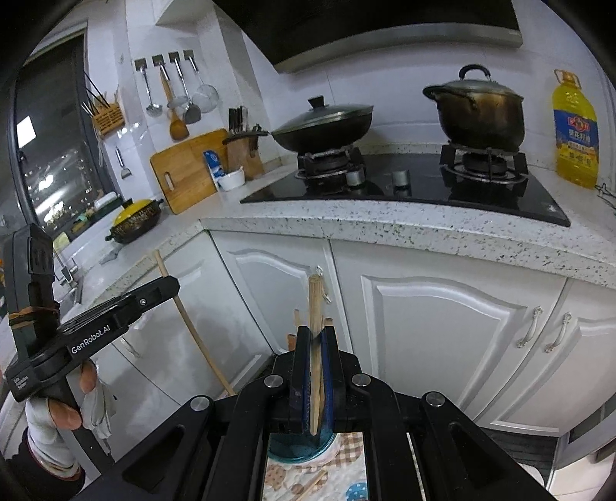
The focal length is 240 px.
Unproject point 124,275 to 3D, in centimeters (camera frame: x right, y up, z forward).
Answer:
(-48.8, -0.5, 48.2)

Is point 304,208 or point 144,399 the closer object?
point 304,208

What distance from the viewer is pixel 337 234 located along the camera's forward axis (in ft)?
1.288

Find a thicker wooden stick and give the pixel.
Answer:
(315, 305)

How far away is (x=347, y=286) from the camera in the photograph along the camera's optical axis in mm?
499

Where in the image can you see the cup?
(300, 449)

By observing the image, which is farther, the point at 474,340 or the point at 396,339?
the point at 396,339

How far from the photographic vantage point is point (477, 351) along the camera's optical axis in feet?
1.257

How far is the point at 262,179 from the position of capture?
84.6cm

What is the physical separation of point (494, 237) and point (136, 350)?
0.866 meters

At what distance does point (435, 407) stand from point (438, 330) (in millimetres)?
422

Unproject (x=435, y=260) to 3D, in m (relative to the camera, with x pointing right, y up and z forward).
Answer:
(0.195, 0.021, 0.336)

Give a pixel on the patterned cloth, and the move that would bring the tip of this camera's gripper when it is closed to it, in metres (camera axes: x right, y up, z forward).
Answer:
(347, 463), offset (0.055, -0.257, 0.149)

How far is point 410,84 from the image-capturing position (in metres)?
0.558

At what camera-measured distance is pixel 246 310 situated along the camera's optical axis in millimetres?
896

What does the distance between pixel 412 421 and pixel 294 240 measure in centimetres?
45.4

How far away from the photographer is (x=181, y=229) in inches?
24.10

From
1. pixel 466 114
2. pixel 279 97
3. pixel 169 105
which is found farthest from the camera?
pixel 279 97

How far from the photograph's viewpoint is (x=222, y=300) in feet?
2.610

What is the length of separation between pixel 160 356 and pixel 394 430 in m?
0.785
